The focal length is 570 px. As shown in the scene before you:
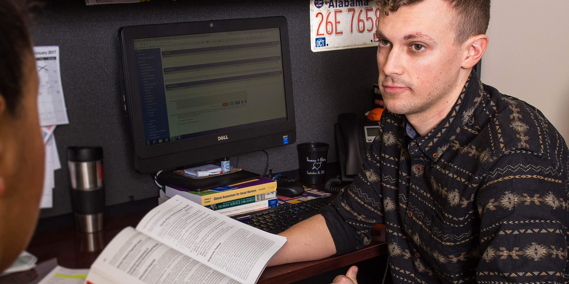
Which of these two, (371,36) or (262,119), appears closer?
(262,119)

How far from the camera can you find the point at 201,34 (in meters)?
1.43

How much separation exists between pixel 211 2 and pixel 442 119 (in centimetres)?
71

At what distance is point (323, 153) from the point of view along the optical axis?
163 centimetres

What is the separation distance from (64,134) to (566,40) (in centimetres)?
137

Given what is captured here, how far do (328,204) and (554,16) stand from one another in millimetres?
854

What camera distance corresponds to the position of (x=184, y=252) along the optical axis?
995 mm

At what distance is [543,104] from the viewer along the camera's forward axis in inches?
69.2

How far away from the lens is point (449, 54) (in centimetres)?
116

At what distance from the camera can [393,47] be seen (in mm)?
1184

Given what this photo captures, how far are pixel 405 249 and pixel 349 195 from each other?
0.17 meters

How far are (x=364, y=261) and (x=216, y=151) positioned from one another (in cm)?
75

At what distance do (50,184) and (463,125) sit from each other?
0.94 m

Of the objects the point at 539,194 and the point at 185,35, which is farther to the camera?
the point at 185,35

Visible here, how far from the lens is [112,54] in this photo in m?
1.39

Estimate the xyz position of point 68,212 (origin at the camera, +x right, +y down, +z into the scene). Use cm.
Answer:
(-54, 18, 137)

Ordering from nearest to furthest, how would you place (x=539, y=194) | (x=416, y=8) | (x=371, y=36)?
1. (x=539, y=194)
2. (x=416, y=8)
3. (x=371, y=36)

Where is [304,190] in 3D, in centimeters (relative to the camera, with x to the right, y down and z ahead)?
(5, 14, 157)

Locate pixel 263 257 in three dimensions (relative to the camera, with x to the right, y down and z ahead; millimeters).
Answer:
(-39, 210, 1028)

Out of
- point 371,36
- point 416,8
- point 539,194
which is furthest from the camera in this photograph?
point 371,36

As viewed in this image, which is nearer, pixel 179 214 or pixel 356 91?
pixel 179 214

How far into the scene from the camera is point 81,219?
1263 millimetres

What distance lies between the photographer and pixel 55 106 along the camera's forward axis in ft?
4.31
